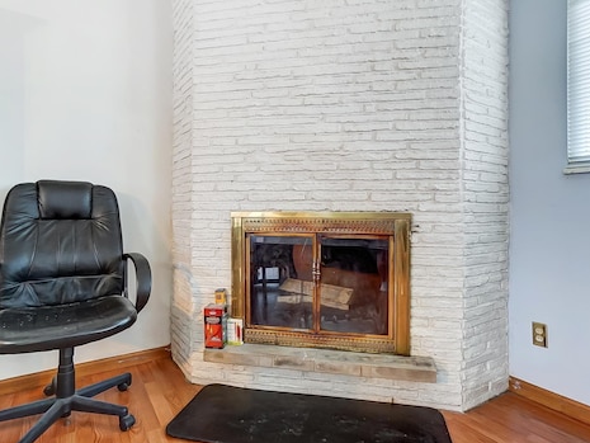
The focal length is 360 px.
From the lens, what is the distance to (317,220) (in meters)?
1.91

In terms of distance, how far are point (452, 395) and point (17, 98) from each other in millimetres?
2749

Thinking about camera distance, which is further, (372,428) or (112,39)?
(112,39)

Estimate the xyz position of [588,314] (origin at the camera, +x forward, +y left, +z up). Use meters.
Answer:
(1.65, -1.39, -0.44)

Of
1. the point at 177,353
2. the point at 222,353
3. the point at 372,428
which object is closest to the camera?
the point at 372,428

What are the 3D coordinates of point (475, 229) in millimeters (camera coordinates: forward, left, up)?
(1804, -930, -37)

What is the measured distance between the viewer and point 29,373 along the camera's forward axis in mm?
2084

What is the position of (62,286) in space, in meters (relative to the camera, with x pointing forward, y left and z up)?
(1.91, 1.17, -0.32)

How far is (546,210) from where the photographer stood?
1.79m

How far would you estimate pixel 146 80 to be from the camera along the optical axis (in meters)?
2.35

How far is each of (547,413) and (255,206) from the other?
1.80 meters

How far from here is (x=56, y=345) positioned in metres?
1.47

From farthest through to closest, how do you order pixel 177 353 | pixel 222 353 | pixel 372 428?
pixel 177 353, pixel 222 353, pixel 372 428

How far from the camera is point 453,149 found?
5.71 feet

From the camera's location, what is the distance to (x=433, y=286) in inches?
70.8

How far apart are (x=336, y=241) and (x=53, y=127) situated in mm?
1722

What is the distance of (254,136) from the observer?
78.1 inches

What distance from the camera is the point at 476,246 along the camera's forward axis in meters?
1.81

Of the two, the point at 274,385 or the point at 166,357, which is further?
the point at 166,357

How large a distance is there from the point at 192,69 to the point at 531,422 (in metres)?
2.52

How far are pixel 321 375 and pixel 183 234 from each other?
3.73 ft

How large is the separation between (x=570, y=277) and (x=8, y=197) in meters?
2.75

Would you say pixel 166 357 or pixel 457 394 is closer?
pixel 457 394
